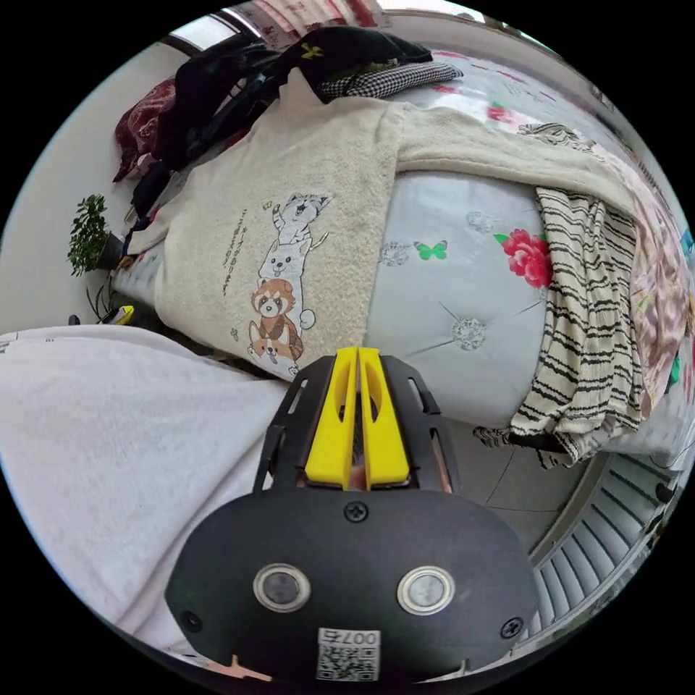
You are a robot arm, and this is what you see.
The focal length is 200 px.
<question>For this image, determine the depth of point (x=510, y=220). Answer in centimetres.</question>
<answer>approximately 23.0cm</answer>
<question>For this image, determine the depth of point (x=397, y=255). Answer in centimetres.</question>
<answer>approximately 28.1cm</answer>
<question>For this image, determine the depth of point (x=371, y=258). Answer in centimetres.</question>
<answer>approximately 26.5cm</answer>
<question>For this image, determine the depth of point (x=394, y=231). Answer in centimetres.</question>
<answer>approximately 28.5cm</answer>
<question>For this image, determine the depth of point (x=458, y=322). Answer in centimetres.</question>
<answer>approximately 25.2cm</answer>
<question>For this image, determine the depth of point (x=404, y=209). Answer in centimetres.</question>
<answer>approximately 28.0cm</answer>
